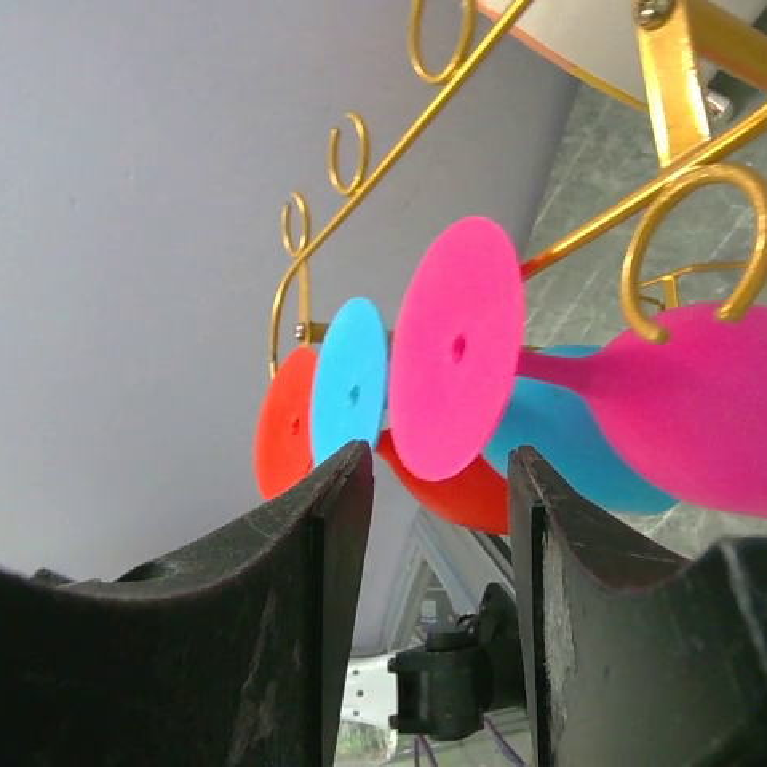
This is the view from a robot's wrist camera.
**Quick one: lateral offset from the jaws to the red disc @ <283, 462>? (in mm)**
Roughly 83mm to the left for the red disc @ <283, 462>.

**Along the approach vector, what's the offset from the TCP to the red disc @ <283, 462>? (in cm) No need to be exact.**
8cm ahead.

